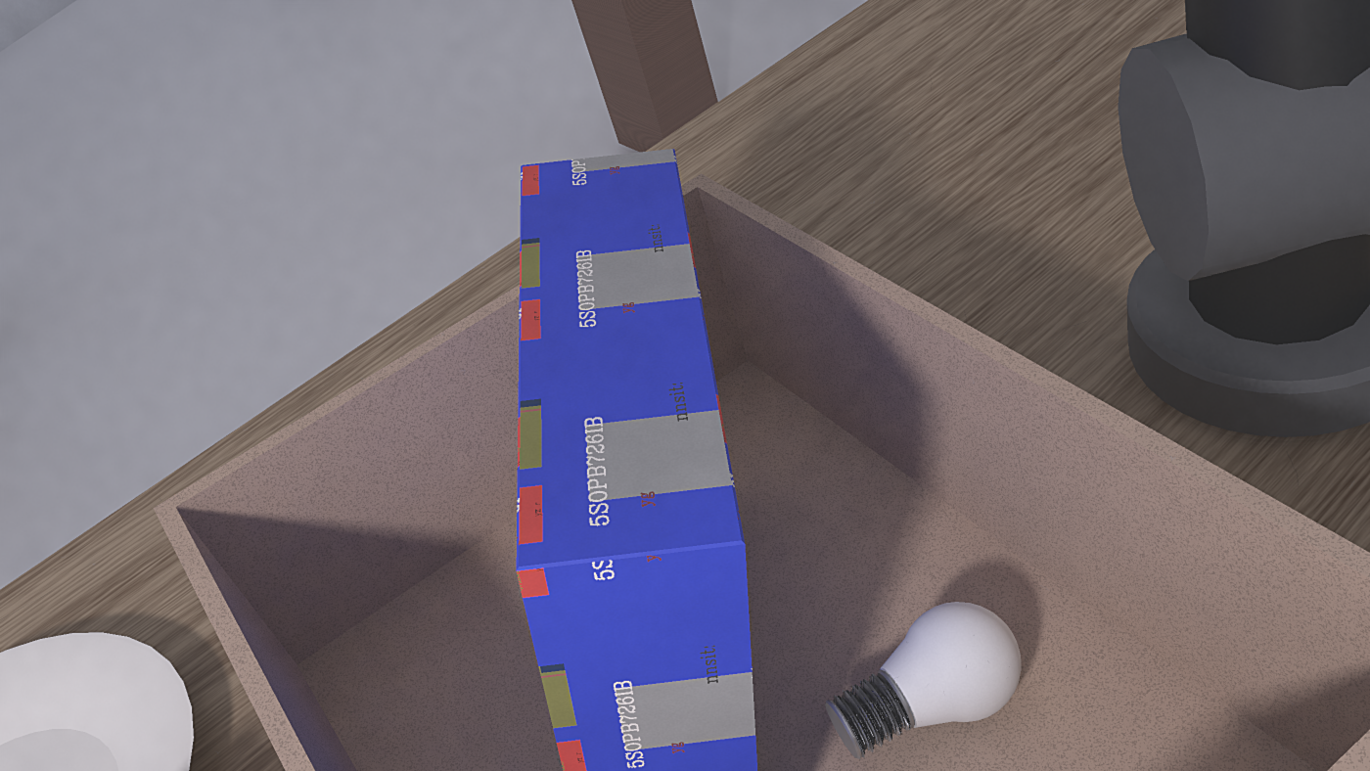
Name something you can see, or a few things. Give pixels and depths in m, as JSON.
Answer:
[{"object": "bulb", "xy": [933, 678], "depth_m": 0.476}]

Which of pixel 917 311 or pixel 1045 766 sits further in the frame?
pixel 917 311

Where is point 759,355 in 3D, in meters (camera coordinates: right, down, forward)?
(0.041, -0.016, 0.678)

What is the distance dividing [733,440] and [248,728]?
10.83 inches

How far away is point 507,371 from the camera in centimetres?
60.6

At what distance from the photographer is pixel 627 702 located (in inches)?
15.07

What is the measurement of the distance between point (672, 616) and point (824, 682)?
0.633ft

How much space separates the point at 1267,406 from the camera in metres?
0.555

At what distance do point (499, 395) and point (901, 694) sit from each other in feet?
0.805

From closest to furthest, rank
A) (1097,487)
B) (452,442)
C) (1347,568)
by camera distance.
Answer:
(1347,568) → (1097,487) → (452,442)

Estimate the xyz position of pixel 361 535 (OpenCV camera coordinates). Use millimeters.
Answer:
(-155, 72, 601)

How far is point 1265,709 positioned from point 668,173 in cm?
30.0

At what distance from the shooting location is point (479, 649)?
592mm

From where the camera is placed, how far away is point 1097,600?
517 millimetres

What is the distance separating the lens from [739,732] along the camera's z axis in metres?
0.398

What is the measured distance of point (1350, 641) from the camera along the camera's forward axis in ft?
1.297

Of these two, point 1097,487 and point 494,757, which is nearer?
point 1097,487

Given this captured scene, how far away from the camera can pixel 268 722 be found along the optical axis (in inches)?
17.21
